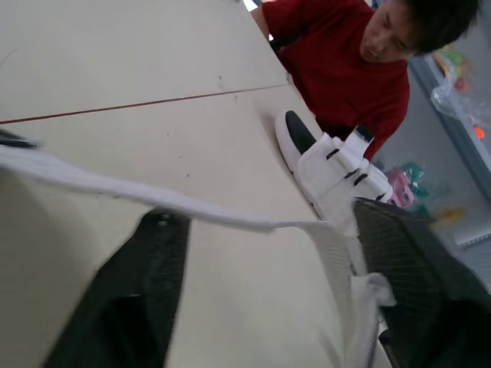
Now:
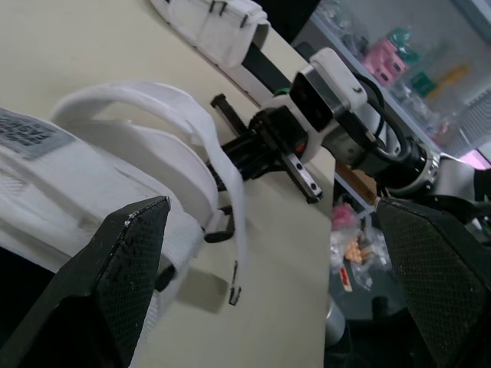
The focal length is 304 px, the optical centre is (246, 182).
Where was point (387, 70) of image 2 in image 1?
[397, 198]
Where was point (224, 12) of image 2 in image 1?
[360, 183]
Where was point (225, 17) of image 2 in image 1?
[360, 187]
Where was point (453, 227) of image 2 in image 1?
on the gripper
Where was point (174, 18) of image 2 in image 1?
[302, 171]
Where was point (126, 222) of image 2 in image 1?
on the gripper
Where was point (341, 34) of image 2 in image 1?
hidden
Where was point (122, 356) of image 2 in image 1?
on the gripper
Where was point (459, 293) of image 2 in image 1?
on the gripper
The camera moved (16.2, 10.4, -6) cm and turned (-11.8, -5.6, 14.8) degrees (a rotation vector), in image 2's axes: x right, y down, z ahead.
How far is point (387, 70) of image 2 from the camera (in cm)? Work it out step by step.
Same point in image 1: (397, 198)
Lens distortion: small
Without the rotation = (397, 198) rotated by (11.8, 5.6, -14.8) degrees = (431, 88)
Disparity in x = 431 - 387 = 44 px
Pixels from centre = 431 - 246 = 185 px
Depth = (focal length * move right - pixels from centre * move ahead) / disparity = (304 * 16.2 - 185 * (-6)) / 44 = (4924.8 - (-1110)) / 44 = 6034.8 / 44 = 137.2 cm
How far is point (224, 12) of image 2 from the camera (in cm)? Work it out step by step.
Same point in image 1: (360, 183)
Lens distortion: small
Without the rotation = (360, 183) rotated by (11.8, 5.6, -14.8) degrees = (387, 83)
Disparity in x = 387 - 224 = 163 px
Pixels from centre = 387 - 246 = 141 px
Depth = (focal length * move right - pixels from centre * move ahead) / disparity = (304 * 16.2 - 141 * (-6)) / 163 = (4924.8 - (-846)) / 163 = 5770.8 / 163 = 35.4 cm
